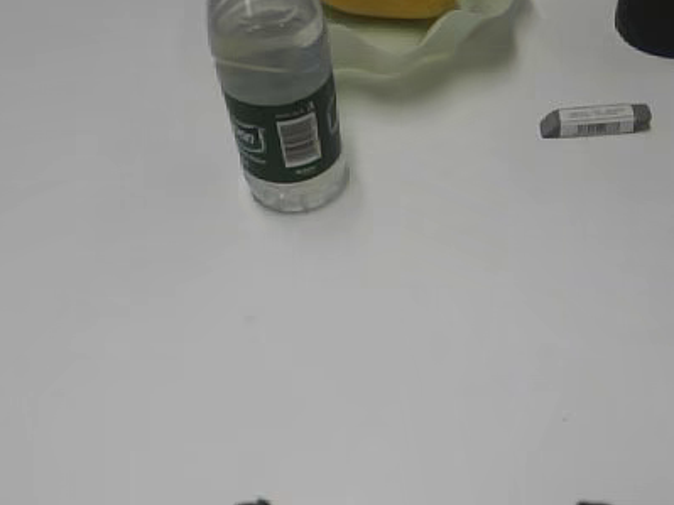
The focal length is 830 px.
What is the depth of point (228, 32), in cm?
40.2
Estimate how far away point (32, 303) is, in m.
0.451
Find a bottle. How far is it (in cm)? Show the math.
Location: (267, 22)
Edge pixels: (224, 92), (331, 76)
Span in pixels = sqrt((331 - 224)^2 + (92 - 76)^2) = 108 px
Physical span: about 5.5 cm
Distance = focal length * physical span / span in pixels = 830 * 5.5 / 108 = 42.3 cm
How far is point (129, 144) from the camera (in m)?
0.524
